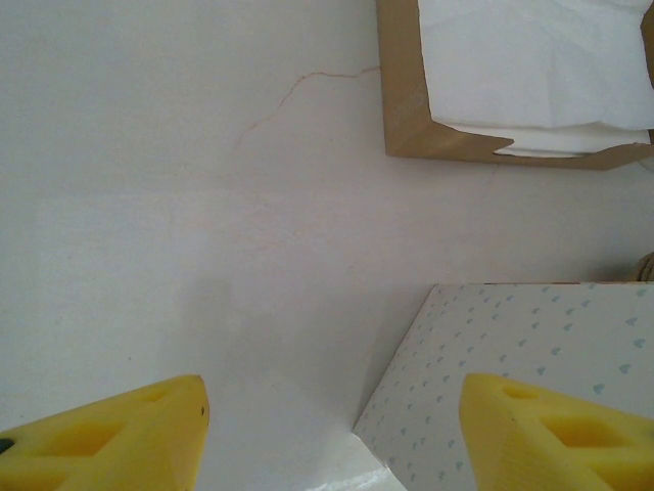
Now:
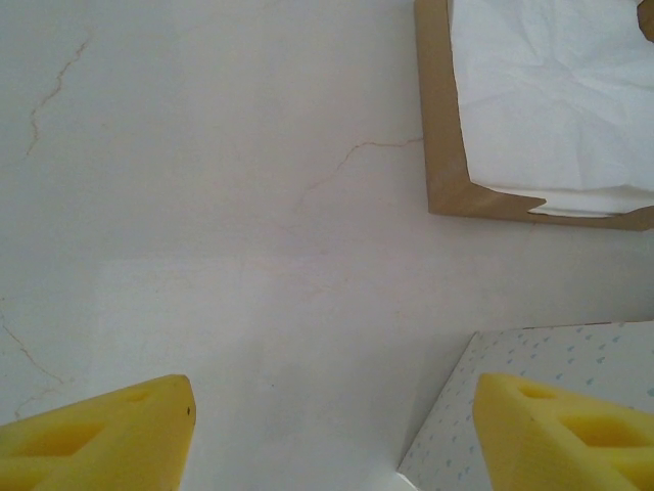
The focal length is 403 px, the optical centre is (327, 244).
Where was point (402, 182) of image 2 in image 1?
[355, 120]
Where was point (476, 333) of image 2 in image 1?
[435, 286]
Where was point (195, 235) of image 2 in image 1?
[111, 189]
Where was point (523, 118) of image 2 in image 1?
[493, 43]
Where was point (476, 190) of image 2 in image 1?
[438, 130]
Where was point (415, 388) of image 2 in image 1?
[371, 347]
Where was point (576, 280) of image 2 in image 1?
[539, 225]
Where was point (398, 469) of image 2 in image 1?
[353, 429]
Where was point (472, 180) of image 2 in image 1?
[434, 118]
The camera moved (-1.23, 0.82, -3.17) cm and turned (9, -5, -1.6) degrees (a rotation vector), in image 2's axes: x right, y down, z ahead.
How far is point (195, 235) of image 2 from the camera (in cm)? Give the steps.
Same point in image 1: (111, 189)
Lens distortion: small
Corrected for the turn = (111, 189) rotated by (-9, 5, 1.6) degrees = (157, 248)
Parallax in x = 157 - 195 = -38 px
Pixels from centre = 157 - 327 = -170 px
Depth = (focal length · move right - pixels from centre · move ahead) / parallax = (403 · (-1.23) - (-170) · (-3.17)) / (-38) = (-495.69 - 538.9) / (-38) = -1034.59 / (-38) = 27.2 cm
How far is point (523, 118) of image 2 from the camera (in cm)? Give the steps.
Same point in image 1: (493, 43)
Lens distortion: small
Corrected for the turn = (493, 43) rotated by (-9, 5, 1.6) degrees = (528, 116)
Parallax in x = 528 - 523 = 5 px, too small to triangulate
Depth ≈ 29.7 cm
